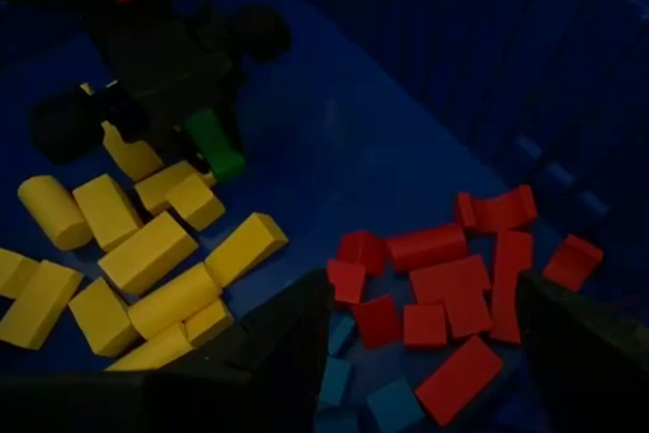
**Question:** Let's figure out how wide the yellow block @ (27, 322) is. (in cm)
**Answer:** 3.3 cm.

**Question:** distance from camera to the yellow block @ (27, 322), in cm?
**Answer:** 30.3 cm.

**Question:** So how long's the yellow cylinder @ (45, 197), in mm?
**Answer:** 69 mm.

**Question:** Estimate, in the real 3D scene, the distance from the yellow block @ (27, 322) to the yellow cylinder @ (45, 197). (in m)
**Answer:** 0.096 m.

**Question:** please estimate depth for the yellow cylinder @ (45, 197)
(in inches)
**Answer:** 12.9 in.

